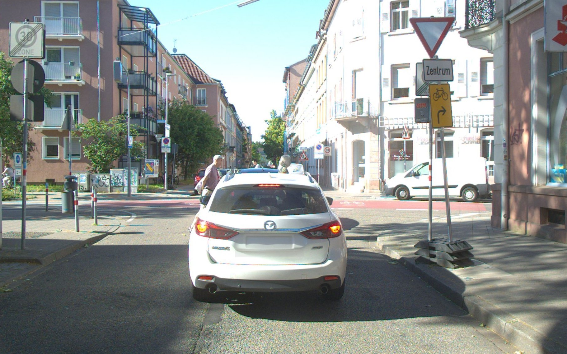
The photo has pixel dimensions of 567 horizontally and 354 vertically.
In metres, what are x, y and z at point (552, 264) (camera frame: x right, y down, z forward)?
(3.72, 1.16, 6.95)

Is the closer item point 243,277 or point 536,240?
point 243,277

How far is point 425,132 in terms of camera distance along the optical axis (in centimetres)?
2824

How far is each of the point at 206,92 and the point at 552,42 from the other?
208 ft

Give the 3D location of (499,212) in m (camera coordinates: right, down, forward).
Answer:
(4.68, 0.73, 10.91)

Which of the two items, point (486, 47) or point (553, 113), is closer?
point (553, 113)

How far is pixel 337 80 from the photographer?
114ft

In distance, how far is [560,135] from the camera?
949cm

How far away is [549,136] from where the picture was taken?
946cm

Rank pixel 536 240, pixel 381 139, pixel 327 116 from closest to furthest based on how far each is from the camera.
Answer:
pixel 536 240 → pixel 381 139 → pixel 327 116

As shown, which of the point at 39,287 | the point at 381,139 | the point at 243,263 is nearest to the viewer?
the point at 243,263

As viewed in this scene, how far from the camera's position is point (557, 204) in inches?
347

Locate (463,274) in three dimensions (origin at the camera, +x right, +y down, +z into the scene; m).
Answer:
(2.47, 1.28, 6.90)

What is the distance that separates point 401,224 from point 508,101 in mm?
4252

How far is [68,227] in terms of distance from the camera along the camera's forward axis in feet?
40.5

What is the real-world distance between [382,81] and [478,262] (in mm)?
22692

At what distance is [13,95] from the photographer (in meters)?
24.2

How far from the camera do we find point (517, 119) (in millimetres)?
10242

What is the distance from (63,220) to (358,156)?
20.2m

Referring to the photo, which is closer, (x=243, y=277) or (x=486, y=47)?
(x=243, y=277)

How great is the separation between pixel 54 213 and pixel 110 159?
1610 centimetres

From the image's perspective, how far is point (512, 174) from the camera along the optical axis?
34.3 ft

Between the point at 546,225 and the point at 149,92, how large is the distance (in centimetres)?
3043
